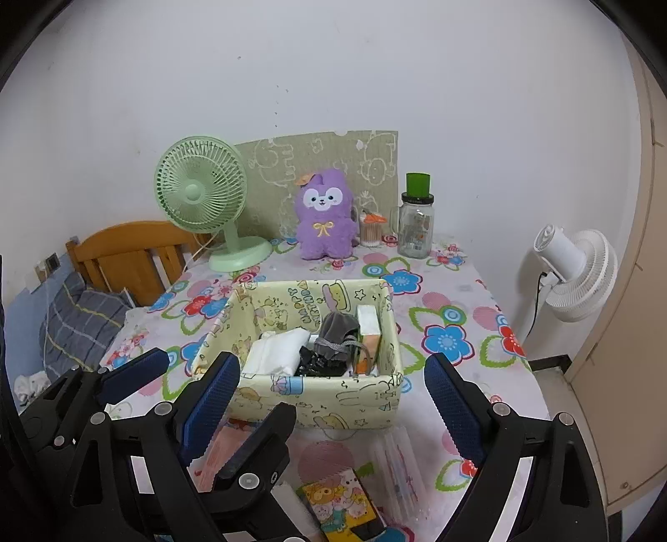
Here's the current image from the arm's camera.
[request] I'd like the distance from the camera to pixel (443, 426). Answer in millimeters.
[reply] 237 millimeters
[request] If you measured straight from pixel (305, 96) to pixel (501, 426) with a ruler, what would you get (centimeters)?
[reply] 68.6 centimeters
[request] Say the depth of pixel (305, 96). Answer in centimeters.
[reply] 50.5 centimeters
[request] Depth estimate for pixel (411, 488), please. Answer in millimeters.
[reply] 165 millimeters
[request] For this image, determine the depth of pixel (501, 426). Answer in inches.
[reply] 2.3 inches
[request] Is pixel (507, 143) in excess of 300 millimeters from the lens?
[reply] Yep
